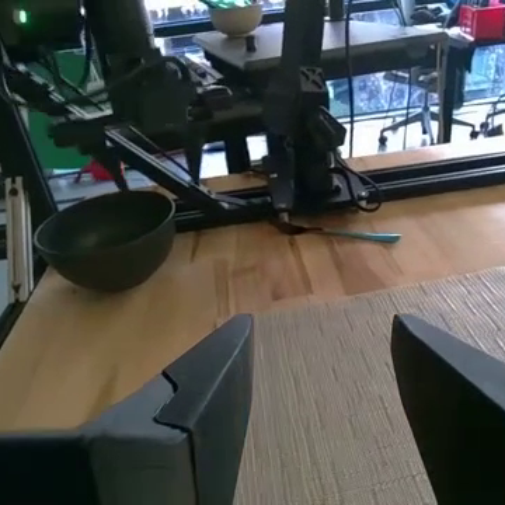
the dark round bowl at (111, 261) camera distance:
46.1 cm.
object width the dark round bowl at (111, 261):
13.3 cm.
